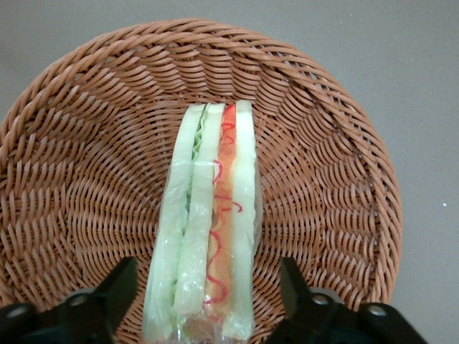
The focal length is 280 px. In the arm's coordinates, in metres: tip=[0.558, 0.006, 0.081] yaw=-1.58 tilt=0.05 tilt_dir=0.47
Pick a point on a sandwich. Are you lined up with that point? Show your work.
Sandwich: pixel (208, 230)
Going straight down, the gripper lands at: (210, 264)
Offset right in the image ≈ 0.002 m
Offset up in the image ≈ 0.028 m
Image right, in the arm's axes = (cos(yaw), sin(yaw)) = (cos(-1.58), sin(-1.58)) = (-0.009, -1.000)
Image up, in the arm's axes = (-sin(yaw), cos(yaw)) = (1.000, -0.009)
Move = offset right * image right + offset up * image up = 0.002 * (-0.009, -1.000) + 0.028 * (1.000, -0.009) = (0.028, -0.002) m
Target = tip + move = (0.558, 0.006) + (0.028, -0.002) = (0.586, 0.004) m
Distance to move = sqrt(0.028^2 + (-0.002)^2) = 0.028 m
Lined up (within 0.02 m)? 0.028 >= 0.02, so no
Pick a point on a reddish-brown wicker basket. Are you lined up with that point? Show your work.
Reddish-brown wicker basket: pixel (86, 142)
Going straight down, the gripper lands at: (210, 264)
Offset right in the image ≈ -0.107 m
Offset up in the image ≈ 0.072 m
Image right, in the arm's axes = (cos(yaw), sin(yaw)) = (cos(-1.58), sin(-1.58)) = (-0.009, -1.000)
Image up, in the arm's axes = (-sin(yaw), cos(yaw)) = (1.000, -0.009)
Move = offset right * image right + offset up * image up = -0.107 * (-0.009, -1.000) + 0.072 * (1.000, -0.009) = (0.073, 0.106) m
Target = tip + move = (0.558, 0.006) + (0.073, 0.106) = (0.631, 0.112) m
Distance to move = sqrt(0.073^2 + 0.106^2) = 0.129 m
Lined up (within 0.02 m)? 0.129 >= 0.02, so no
